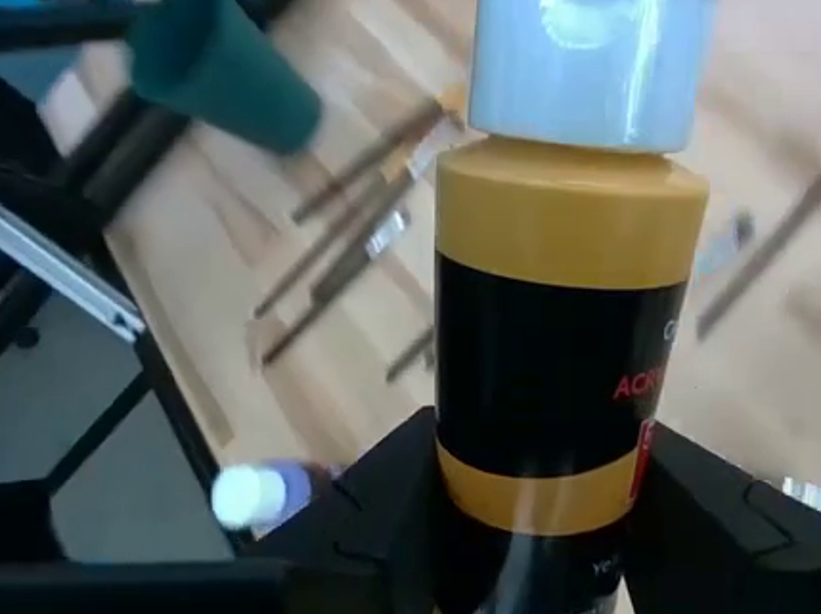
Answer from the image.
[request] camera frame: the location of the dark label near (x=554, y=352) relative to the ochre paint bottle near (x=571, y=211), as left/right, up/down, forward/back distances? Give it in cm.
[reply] Left 0.1 centimeters, down 1.5 centimeters and forward 0.6 centimeters.
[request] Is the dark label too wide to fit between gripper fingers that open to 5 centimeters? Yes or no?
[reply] No.
